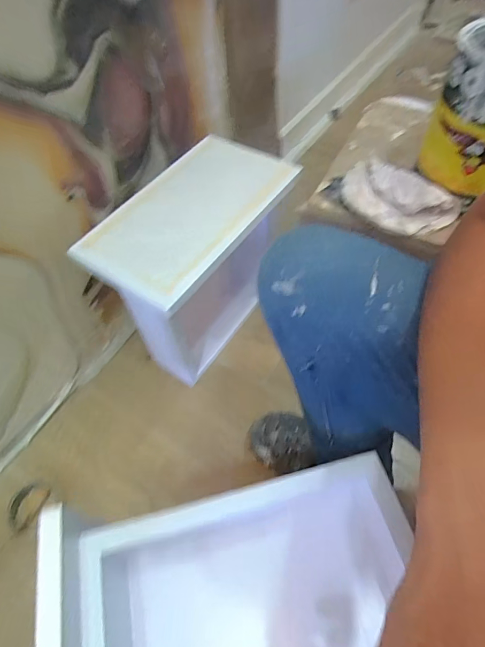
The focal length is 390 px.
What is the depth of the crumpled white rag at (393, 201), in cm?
60.4
